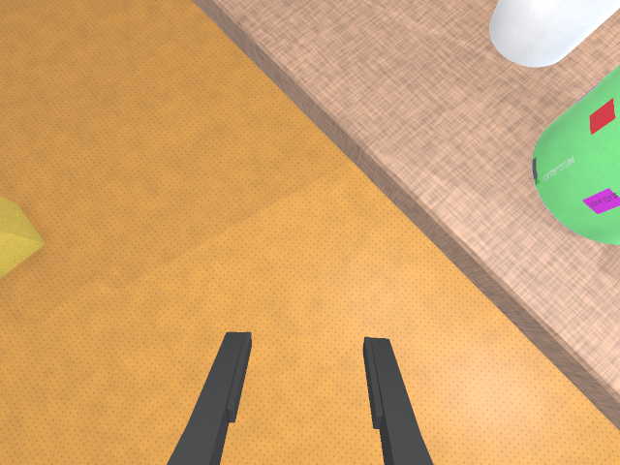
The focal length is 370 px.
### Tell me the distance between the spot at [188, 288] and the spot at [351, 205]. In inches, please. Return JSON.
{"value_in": 21.8}

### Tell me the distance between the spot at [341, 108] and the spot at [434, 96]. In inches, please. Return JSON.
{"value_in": 2.1}

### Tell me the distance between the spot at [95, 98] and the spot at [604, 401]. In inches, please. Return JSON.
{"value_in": 59.1}

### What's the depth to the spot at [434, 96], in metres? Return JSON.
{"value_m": 0.206}

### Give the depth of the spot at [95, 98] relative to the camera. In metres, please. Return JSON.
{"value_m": 1.265}

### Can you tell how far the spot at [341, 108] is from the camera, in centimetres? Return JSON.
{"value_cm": 20.6}

